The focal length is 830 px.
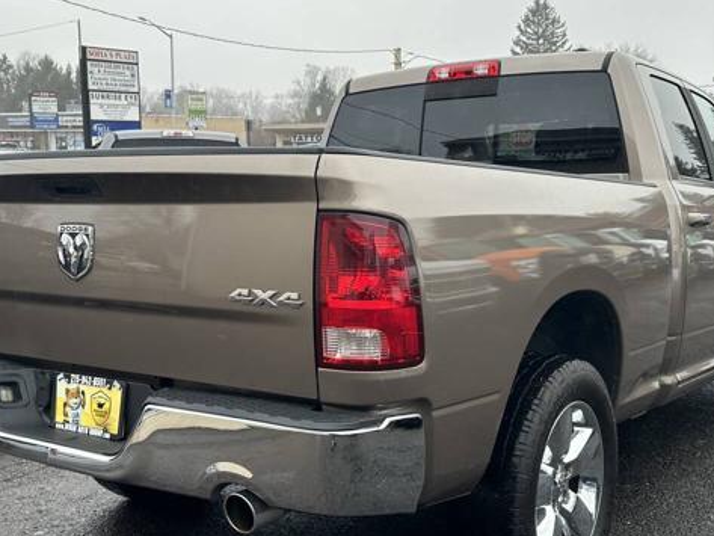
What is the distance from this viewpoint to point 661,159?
359 centimetres

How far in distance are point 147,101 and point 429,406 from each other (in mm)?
81805

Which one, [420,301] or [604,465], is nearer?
[420,301]

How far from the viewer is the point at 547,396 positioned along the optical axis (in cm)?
258

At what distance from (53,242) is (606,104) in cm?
234

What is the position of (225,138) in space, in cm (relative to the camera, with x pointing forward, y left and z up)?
(1068, 168, 166)

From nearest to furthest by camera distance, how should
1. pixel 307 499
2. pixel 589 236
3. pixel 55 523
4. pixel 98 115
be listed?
pixel 307 499, pixel 589 236, pixel 55 523, pixel 98 115

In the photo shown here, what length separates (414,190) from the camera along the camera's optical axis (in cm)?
218

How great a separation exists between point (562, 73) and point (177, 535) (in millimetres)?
2586

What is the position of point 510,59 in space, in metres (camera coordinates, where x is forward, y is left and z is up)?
(3.87, -0.71, 0.96)

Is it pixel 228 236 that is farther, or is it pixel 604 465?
pixel 604 465

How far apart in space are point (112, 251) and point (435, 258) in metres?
0.95

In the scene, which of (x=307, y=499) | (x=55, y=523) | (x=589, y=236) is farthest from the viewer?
(x=55, y=523)

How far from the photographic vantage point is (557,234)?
8.72 ft

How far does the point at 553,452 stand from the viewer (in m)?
2.71

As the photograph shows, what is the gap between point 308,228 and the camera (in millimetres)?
2096

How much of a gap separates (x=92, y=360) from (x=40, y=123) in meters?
73.2

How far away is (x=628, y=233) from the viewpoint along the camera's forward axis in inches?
122

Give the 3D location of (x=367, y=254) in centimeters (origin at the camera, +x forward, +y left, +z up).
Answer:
(207, -3, 3)

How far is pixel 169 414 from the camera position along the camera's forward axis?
2223 mm

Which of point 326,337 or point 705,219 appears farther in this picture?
point 705,219

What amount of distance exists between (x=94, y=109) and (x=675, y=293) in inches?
715

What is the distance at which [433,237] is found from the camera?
2.17 m
